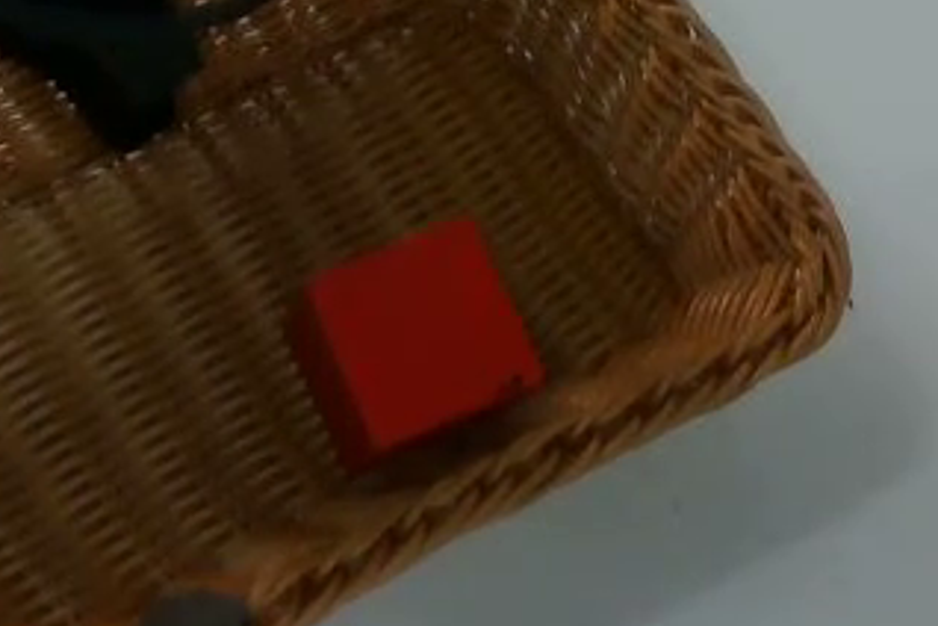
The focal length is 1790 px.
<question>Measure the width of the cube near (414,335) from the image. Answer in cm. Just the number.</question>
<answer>5.9</answer>
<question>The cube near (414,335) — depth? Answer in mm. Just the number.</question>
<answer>469</answer>
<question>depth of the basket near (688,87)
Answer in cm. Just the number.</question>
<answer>51.5</answer>
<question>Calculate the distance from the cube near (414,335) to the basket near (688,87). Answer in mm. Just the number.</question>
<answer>115</answer>
